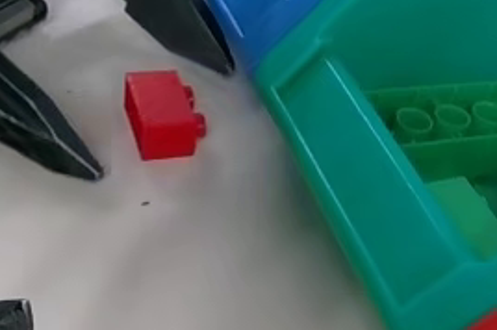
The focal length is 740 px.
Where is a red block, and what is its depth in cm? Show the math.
Position in the image: (167, 125)
Endpoints: (162, 72), (170, 159)
Span in the image = √((170 - 162)² + (159 - 72)²) = 87 px
Physical span ≈ 3.1 cm
Depth = focal length × physical span / span in the image = 740 × 3.1 / 87 = 26.4 cm
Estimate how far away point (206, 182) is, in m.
0.26
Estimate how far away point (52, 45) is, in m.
0.30
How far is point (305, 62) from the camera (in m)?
0.23
